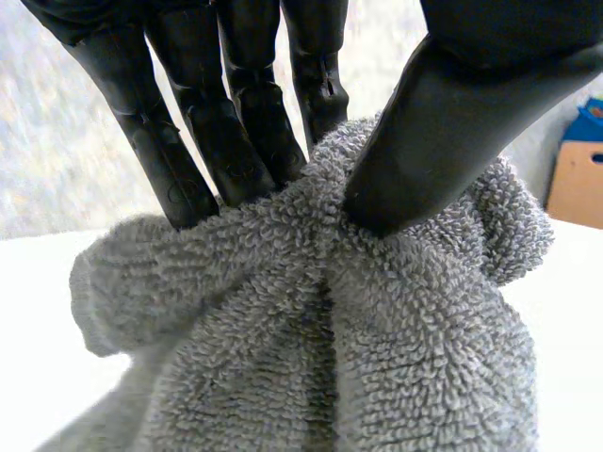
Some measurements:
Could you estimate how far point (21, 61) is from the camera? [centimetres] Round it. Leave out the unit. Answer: 51
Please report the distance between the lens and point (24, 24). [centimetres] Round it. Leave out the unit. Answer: 50
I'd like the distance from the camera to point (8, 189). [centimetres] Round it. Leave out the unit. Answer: 54
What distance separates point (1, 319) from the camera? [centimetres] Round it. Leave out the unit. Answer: 37
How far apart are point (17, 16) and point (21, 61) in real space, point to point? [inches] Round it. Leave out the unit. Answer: 2
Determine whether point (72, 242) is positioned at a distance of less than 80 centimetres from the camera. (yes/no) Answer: yes
